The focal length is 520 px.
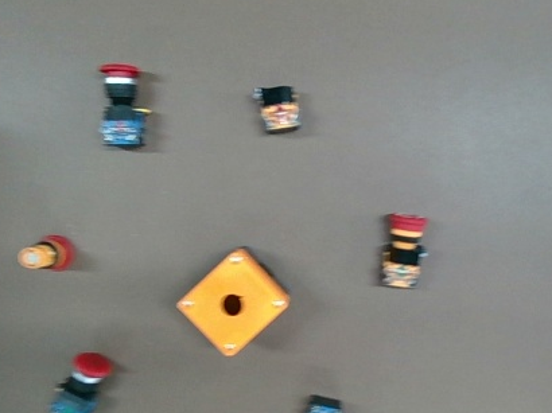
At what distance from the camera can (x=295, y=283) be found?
1.823 feet

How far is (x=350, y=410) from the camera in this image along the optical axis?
1.823 ft

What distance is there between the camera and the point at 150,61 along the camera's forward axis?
1.838 ft

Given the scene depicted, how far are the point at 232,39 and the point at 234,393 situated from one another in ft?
1.228

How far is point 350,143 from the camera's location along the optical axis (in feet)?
1.789

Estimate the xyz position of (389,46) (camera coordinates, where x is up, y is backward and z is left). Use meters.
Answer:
(0.162, -0.539, -0.116)

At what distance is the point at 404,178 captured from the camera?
0.542 meters

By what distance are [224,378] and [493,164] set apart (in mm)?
370

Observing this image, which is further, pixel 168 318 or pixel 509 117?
pixel 168 318

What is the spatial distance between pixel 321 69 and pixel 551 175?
0.870 feet

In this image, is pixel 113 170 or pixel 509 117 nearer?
pixel 509 117

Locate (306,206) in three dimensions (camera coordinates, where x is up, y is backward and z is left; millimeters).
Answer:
(-1, -551, -33)

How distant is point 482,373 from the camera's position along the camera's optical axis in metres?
0.541

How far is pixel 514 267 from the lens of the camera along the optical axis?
1.754 feet

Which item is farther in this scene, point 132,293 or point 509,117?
point 132,293

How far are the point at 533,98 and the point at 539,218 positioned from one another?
0.125 m

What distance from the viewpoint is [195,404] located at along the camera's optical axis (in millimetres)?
570

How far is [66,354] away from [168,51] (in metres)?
0.341

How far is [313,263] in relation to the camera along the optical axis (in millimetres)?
553

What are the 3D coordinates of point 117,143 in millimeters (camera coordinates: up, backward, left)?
(61, -538, 154)

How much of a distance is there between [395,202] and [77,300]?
1.169 feet
